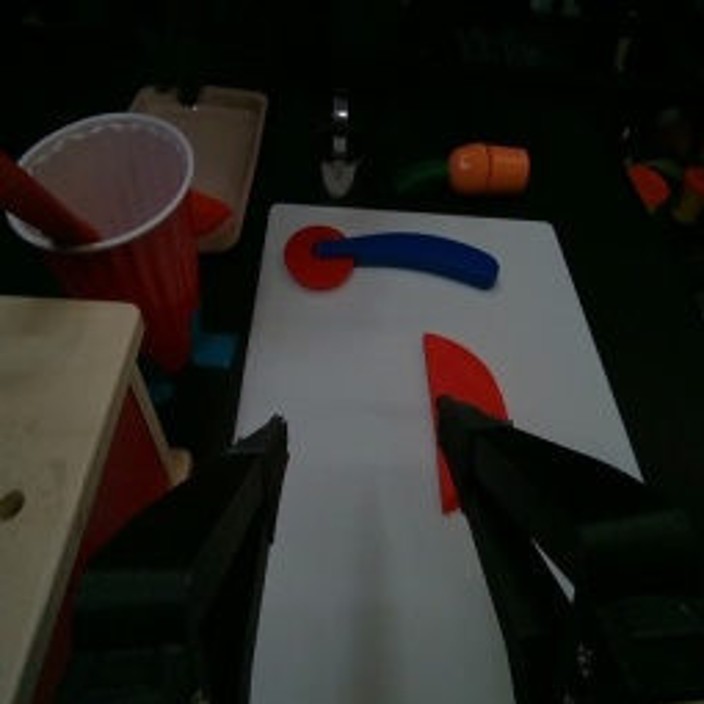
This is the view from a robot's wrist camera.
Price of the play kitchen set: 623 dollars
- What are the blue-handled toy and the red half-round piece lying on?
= A white board
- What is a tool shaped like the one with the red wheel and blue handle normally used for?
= It is normally used for cutting pizza into slices.
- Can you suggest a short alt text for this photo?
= Robot gripper above toy kitchen items
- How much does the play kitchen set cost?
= The play kitchen set costs 623 dollars.
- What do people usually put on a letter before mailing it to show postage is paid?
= A stamp
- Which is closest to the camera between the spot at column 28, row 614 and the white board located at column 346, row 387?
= spot at column 28, row 614
